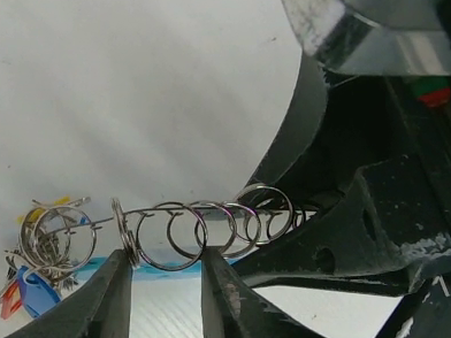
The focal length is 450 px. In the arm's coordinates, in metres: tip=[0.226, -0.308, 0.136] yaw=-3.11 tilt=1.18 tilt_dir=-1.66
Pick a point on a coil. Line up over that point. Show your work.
Coil: at (258, 219)
Spot straight below the gripper: (164, 258)
Error right in the image ≈ 0.033 m
Error up in the image ≈ 0.015 m
Image right, in the arm's axes = (cos(yaw), sin(yaw)) = (cos(-3.11), sin(-3.11)) = (-1.000, -0.032)
Image up, in the arm's axes = (-sin(yaw), cos(yaw)) = (0.032, -1.000)
Move = error right × image right + error up × image up = 0.033 × (-1.000, -0.032) + 0.015 × (0.032, -1.000) = (-0.033, -0.016) m
New position = tip + move = (0.226, -0.308) + (-0.033, -0.016) = (0.193, -0.324) m
Length of the move = √((-0.033)² + (-0.016)²) = 0.037 m
Lined up before the move (within 0.02 m)? 0.037 ≥ 0.02, so no
